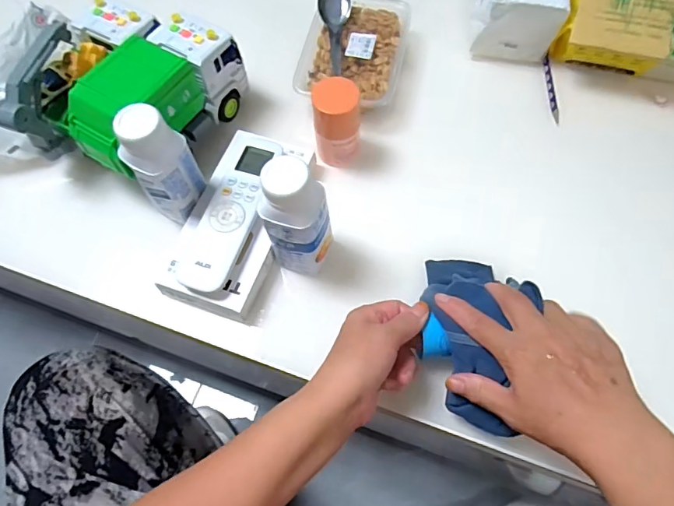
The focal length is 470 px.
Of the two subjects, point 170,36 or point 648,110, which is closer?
point 170,36

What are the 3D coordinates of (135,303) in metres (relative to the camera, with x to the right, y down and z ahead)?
(-0.226, 0.056, 0.526)

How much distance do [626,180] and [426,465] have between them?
0.522 meters

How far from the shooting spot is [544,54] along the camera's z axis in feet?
1.844

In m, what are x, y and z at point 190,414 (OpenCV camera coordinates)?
(-0.166, 0.183, 0.532)

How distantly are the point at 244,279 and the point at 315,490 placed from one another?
46.4cm

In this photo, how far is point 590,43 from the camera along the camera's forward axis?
0.512m

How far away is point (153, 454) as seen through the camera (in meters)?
0.430

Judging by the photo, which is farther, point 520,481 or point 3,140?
point 520,481

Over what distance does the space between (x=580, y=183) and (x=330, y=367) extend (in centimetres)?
36.4

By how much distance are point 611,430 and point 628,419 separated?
1.3cm

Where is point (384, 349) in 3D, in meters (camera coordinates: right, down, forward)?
(0.035, 0.071, 0.347)

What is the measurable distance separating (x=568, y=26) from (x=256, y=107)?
1.209 ft

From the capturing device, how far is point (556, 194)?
1.746 ft

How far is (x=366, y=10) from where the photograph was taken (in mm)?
578

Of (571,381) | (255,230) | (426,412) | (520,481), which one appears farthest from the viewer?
(520,481)

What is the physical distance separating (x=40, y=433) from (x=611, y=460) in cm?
43.0

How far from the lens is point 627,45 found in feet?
1.656

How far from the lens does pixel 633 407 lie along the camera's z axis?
291 mm

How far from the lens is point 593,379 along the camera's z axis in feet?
1.003

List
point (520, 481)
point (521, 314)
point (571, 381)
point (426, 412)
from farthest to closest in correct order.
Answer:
1. point (520, 481)
2. point (426, 412)
3. point (521, 314)
4. point (571, 381)

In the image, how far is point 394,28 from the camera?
1.845ft

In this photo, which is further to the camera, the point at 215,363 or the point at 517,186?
the point at 215,363
